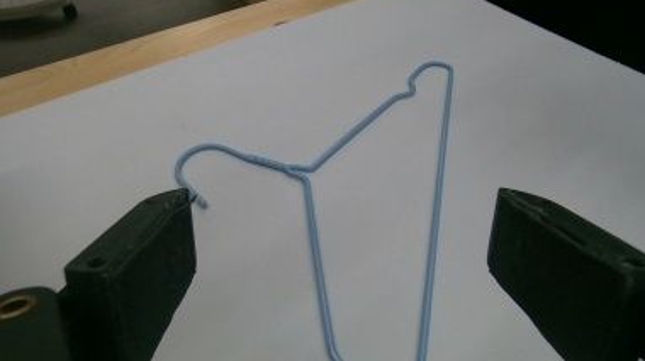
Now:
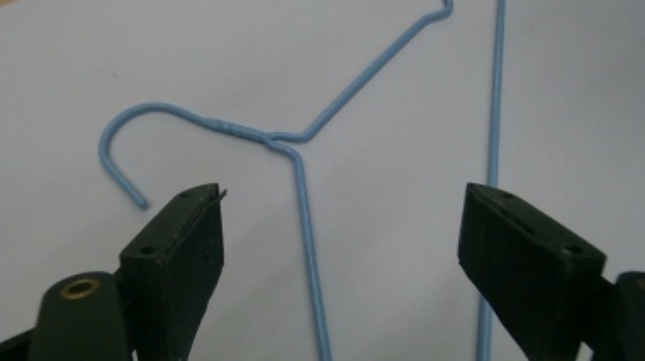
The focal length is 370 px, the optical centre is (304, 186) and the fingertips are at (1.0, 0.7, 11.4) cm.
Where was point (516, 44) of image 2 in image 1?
[459, 115]
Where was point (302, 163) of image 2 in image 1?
[310, 185]
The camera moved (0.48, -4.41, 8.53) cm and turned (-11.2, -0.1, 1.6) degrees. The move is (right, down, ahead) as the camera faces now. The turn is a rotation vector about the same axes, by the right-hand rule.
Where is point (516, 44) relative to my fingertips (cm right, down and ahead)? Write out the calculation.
Match in image 1: (459, 115)
Lens distortion: small
Corrected for the turn = (459, 115) rotated by (11.2, 0.1, -1.6) degrees = (466, 31)
Shift in x = 466 − 516 = -50 px
Pixels from centre = 466 − 304 = 162 px
Depth = (focal length × move right − pixels from centre × move ahead) / shift = (370 × 0.48 − 162 × 8.53) / (-50) = (177.6 − 1381.86) / (-50) = -1204.26 / (-50) = 24.1 cm
Right of the camera ≈ 14.0 cm
Down from the camera ≈ -9.3 cm
Offset = (right, down, depth) − fingertips = (14.0, -9.3, 24.1) − (1.0, 0.7, 11.4) = (13.0, -10.0, 12.7) cm
Between the fingers? no
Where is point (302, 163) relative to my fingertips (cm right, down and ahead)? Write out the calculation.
Match in image 1: (310, 185)
Lens distortion: small
Corrected for the turn = (310, 185) rotated by (11.2, 0.1, -1.6) degrees = (310, 112)
Shift in y = 112 − 163 = -51 px
Pixels from centre = 112 − 186 = -74 px
Depth = (focal length × move down − pixels from centre × move ahead) / shift = (370 × (-4.41) − (-74) × 8.53) / (-51) = (-1631.7 − (-631.22)) / (-51) = -1000.48 / (-51) = 19.6 cm
Right of the camera = (x − centre x) × depth / focal length = (302 − 304) × 19.6 / 370 = -0.1 cm
Down from the camera = (y − centre y) × depth / focal length = (163 − 186) × 19.6 / 370 = -1.2 cm
Offset = (right, down, depth) − fingertips = (-0.1, -1.2, 19.6) − (1.0, 0.7, 11.4) = (-1.1, -1.9, 8.2) cm
Between the fingers? no
